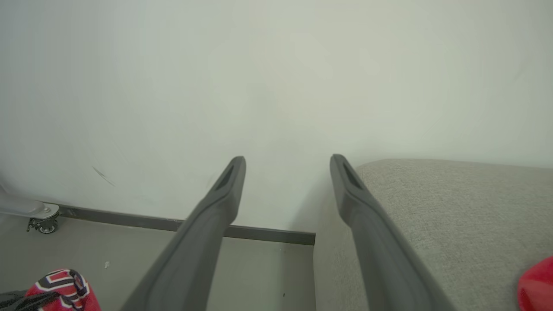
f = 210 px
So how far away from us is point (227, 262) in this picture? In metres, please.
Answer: 0.520 metres.
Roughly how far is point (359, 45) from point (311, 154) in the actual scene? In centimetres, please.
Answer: 19.4 centimetres.
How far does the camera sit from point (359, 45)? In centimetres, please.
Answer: 29.6 centimetres.
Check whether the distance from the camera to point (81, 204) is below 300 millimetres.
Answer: Nope.
